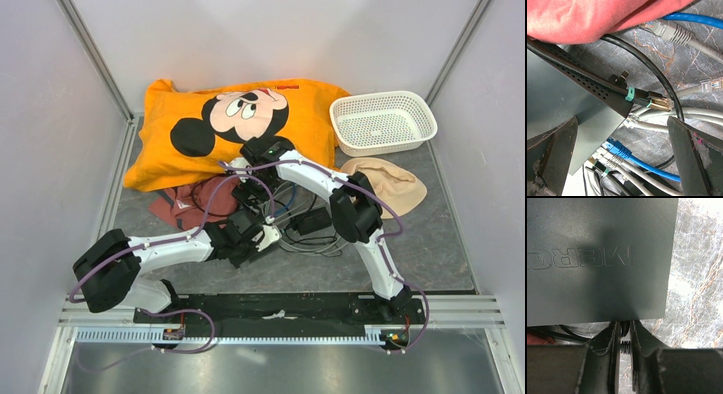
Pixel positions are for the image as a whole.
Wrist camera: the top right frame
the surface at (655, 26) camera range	0.136 meters
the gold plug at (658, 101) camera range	0.136 meters
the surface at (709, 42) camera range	0.138 meters
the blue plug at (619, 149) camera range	0.178 meters
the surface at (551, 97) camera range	0.149 meters
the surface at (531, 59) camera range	0.131 meters
